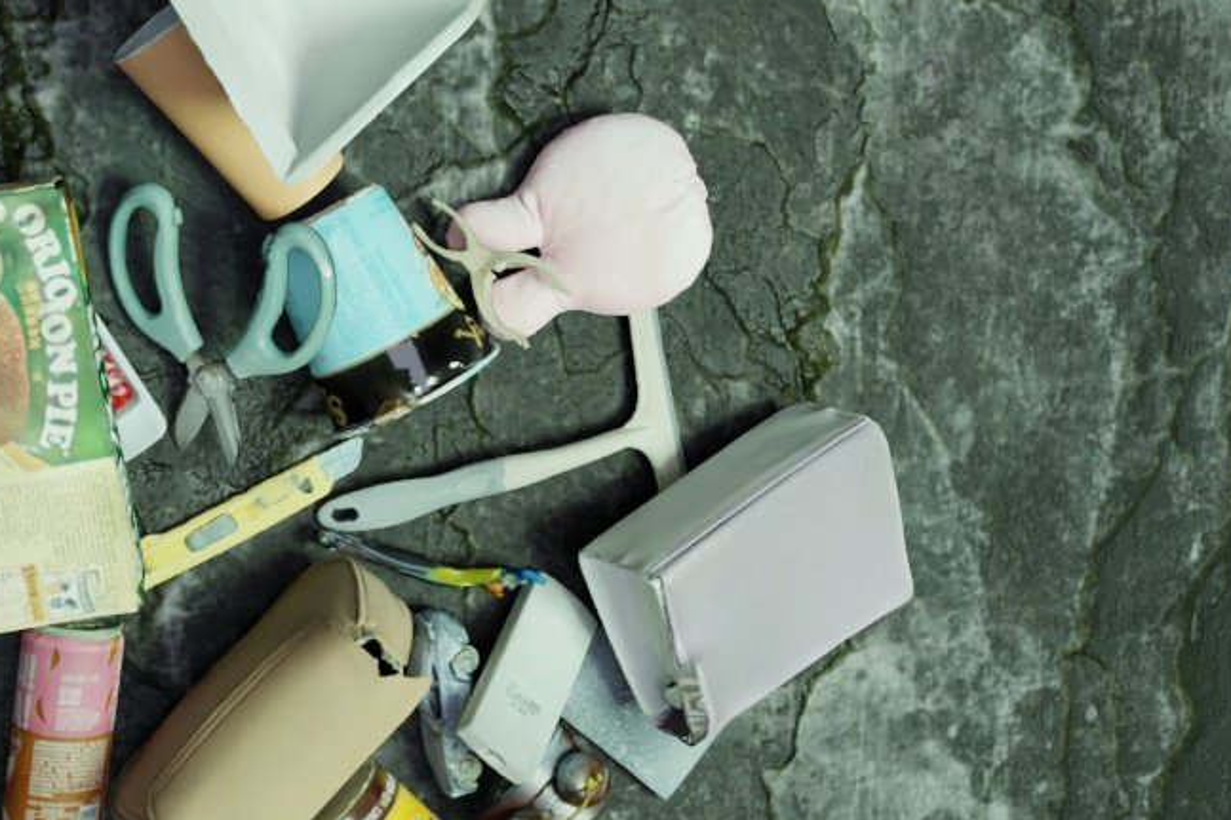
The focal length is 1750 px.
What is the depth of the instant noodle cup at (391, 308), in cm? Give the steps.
Opposite edges: (319, 211), (425, 405)
True size across the line of sight ≈ 12.8 cm
Size in pixels = √((425 - 319)² + (405 - 211)²) = 221 px
Distance from the camera = focal length · true size / size in pixels = 1750 · 12.8 / 221 = 101.4 cm
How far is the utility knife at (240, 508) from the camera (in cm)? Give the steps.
Opposite edges: (142, 565), (362, 455)
True size across the line of sight ≈ 14.7 cm
Size in pixels = √((362 - 142)² + (565 - 455)²) = 246 px
Distance from the camera = focal length · true size / size in pixels = 1750 · 14.7 / 246 = 104.6 cm
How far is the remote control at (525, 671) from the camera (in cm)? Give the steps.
Opposite edges: (560, 583), (493, 770)
True size across the line of sight ≈ 12.2 cm
Size in pixels = √((560 - 493)² + (770 - 583)²) = 199 px
Distance from the camera = focal length · true size / size in pixels = 1750 · 12.2 / 199 = 107.3 cm
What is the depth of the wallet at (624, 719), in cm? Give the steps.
Opposite edges: (579, 669), (686, 778)
True size across the line of sight ≈ 10.1 cm
Size in pixels = √((686 - 579)² + (778 - 669)²) = 153 px
Distance from the camera = focal length · true size / size in pixels = 1750 · 10.1 / 153 = 115.5 cm
